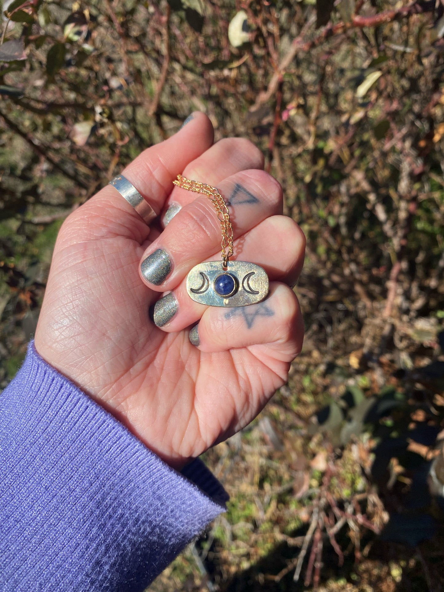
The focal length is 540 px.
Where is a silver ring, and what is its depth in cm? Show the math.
Position in the image: (134, 198)
Edges: (115, 177), (153, 219)
Apparent size = √((153 − 115)² + (219 − 177)²) = 57 px
Real size ≈ 1.9 cm
Depth = focal length × real size / apparent size = 540 × 1.9 / 57 = 18.0 cm
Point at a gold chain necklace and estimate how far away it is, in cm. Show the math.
Position in the image: (231, 273)
Edges: (198, 182), (237, 305)
Apparent size = √((237 − 198)² + (305 − 182)²) = 129 px
Real size ≈ 3.9 cm
Depth = focal length × real size / apparent size = 540 × 3.9 / 129 = 16.3 cm
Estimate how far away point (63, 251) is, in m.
0.179
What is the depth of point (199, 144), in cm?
18.9
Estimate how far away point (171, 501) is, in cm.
16.8
